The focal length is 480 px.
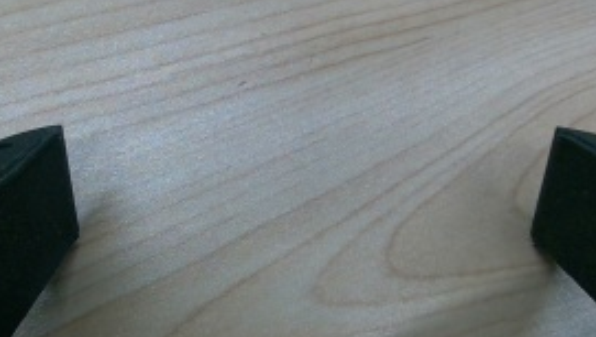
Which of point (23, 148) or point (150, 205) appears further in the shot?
point (150, 205)

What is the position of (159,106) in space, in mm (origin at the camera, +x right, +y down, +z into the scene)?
(-31, -14, 105)

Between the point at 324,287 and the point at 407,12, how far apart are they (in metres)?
0.07

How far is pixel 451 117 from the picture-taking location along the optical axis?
0.11 m

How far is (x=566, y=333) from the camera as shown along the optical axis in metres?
0.09

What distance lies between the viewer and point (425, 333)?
0.300 feet

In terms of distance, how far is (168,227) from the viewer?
0.10 meters

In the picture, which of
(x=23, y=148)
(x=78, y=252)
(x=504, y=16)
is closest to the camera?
(x=23, y=148)

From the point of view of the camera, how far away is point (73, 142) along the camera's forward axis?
10.0cm

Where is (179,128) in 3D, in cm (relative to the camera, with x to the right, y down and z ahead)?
(-2.6, -0.9, 10.3)

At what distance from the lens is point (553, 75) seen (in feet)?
0.37

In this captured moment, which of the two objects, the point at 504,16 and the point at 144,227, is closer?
the point at 144,227

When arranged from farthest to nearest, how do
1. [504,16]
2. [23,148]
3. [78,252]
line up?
[504,16] > [78,252] > [23,148]

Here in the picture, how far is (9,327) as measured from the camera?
0.07 m

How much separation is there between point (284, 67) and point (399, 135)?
0.099 feet

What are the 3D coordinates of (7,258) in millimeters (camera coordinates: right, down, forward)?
(-41, 13, 65)

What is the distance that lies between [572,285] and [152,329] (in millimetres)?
81

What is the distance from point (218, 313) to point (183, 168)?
1.20 inches

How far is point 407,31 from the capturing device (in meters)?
0.12

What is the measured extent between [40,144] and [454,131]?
0.08 meters

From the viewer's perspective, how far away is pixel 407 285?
0.09 metres

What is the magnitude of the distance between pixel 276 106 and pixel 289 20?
24mm
